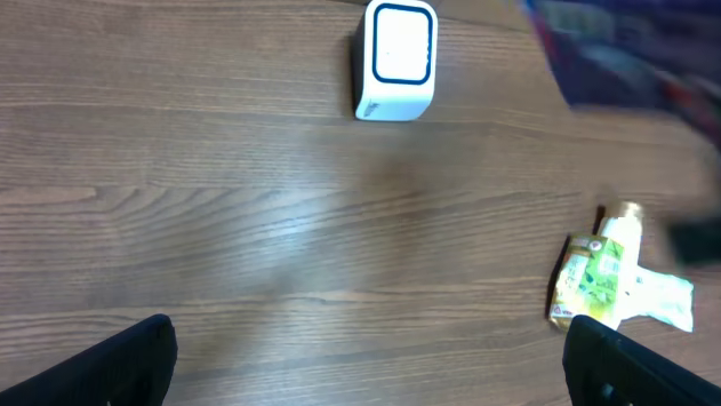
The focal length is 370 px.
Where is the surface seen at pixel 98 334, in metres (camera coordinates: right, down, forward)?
(-0.259, 0.130, 0.366)

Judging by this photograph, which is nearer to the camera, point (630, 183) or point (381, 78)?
point (381, 78)

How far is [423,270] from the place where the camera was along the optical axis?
474mm

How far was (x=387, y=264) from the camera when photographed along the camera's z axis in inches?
18.18

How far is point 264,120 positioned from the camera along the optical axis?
44.5cm

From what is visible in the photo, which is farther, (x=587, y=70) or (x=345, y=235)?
(x=345, y=235)

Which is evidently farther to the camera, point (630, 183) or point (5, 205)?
point (630, 183)

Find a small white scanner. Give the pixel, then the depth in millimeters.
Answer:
(398, 61), 425 millimeters

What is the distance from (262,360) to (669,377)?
404 millimetres

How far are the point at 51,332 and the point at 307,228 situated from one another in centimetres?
26.7

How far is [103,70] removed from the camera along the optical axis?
0.403 metres

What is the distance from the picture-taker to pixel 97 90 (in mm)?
399

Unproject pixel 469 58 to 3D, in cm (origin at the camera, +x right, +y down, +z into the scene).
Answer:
(16.0, -21.2, 54.2)

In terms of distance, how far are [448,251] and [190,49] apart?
15.77 inches

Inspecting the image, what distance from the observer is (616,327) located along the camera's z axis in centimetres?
49.8

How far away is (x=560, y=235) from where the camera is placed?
0.544 meters

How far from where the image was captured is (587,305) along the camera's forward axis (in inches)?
19.05

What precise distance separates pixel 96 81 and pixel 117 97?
0.026 meters
